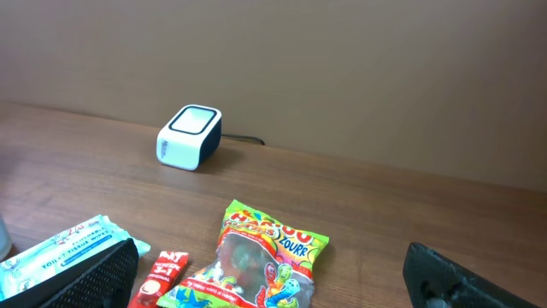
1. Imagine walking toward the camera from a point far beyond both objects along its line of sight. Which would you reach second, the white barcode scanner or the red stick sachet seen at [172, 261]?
the red stick sachet
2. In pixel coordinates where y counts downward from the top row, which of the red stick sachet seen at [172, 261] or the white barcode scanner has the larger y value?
the red stick sachet
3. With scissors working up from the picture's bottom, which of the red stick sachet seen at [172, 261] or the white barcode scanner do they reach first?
the red stick sachet
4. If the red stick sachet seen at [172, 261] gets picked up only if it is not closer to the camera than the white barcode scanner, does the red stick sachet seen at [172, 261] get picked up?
no
